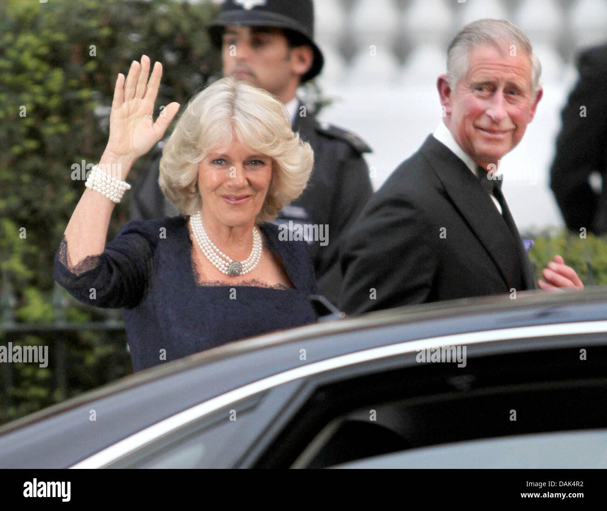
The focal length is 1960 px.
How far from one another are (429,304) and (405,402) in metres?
0.67

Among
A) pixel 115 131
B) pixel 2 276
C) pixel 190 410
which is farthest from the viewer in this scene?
pixel 2 276

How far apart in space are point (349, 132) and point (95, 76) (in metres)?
2.59

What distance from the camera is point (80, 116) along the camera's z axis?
401 inches

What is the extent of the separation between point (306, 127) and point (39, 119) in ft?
8.88

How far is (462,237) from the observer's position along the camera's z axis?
5273mm

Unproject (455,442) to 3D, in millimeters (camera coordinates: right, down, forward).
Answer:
(243, 299, 3131)

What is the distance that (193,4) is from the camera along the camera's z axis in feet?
33.9

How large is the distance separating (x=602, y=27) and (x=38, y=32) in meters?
6.22

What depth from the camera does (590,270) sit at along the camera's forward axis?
812 cm

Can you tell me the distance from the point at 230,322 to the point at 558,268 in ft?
3.19

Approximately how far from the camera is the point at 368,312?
17.1 feet

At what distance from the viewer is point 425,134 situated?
46.0 ft

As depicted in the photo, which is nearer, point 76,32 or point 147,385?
point 147,385

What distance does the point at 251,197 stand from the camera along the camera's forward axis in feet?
17.2

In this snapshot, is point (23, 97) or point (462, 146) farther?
point (23, 97)

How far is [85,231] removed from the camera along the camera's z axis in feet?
15.4

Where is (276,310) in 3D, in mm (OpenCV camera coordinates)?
(-71, 143, 5125)

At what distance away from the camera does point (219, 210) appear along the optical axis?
520 centimetres

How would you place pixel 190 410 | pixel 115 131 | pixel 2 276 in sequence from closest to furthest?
pixel 190 410, pixel 115 131, pixel 2 276

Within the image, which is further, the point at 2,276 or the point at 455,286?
the point at 2,276

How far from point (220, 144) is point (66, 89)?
5187mm

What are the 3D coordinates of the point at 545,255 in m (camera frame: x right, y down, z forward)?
(1.03, 0.00, 8.34)
